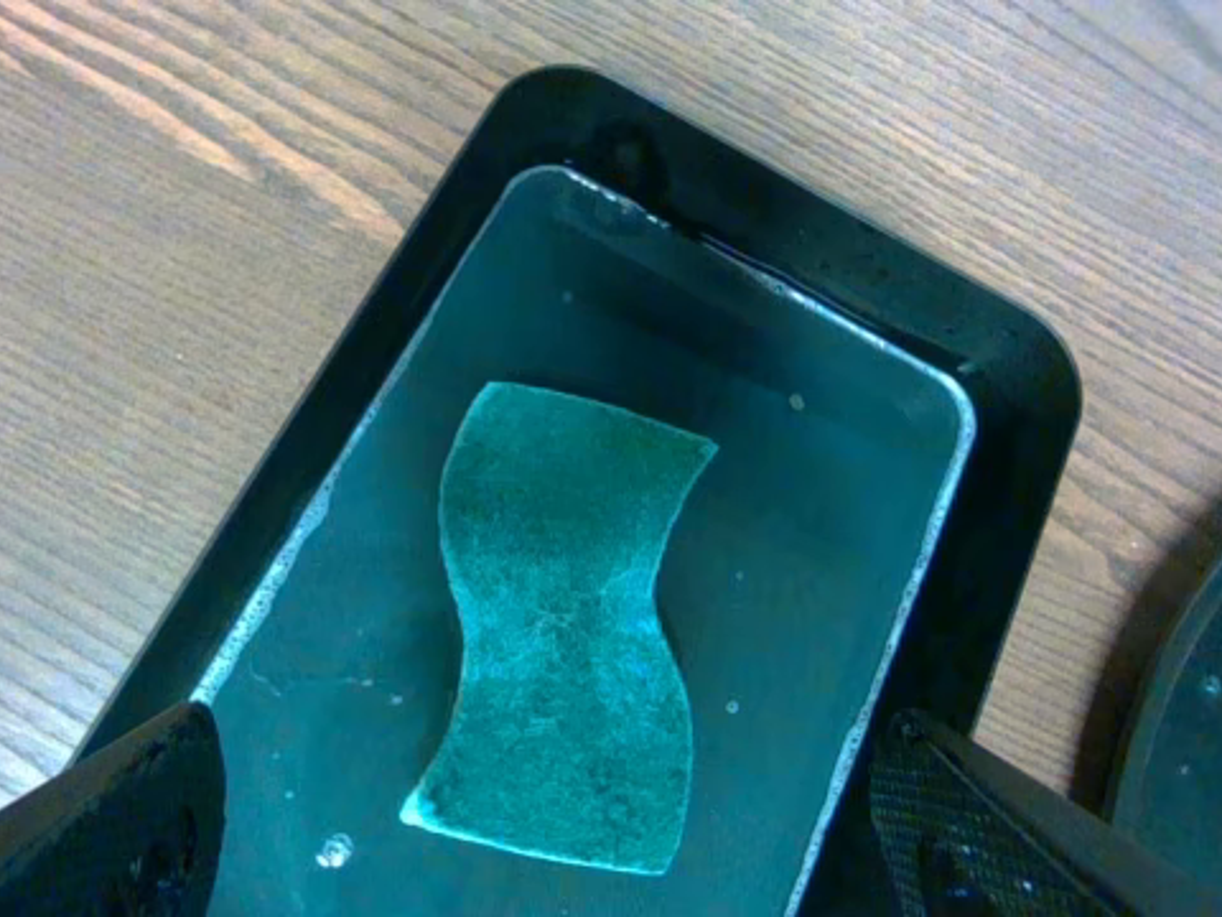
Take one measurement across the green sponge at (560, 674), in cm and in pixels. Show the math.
Real size ≈ 11.3 cm
Edges: (538, 857), (594, 400)
Apparent size = sqrt((594 - 538)^2 + (857 - 400)^2) = 460 px
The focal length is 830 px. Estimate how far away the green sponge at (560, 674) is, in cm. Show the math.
Depth = focal length * real size / apparent size = 830 * 11.3 / 460 = 20.4 cm
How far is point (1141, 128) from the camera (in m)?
0.31
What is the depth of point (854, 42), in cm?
29.7
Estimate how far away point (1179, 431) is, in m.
0.28
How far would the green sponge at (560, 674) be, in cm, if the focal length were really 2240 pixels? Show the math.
Depth = focal length * real size / apparent size = 2240 * 11.3 / 460 = 55.0 cm
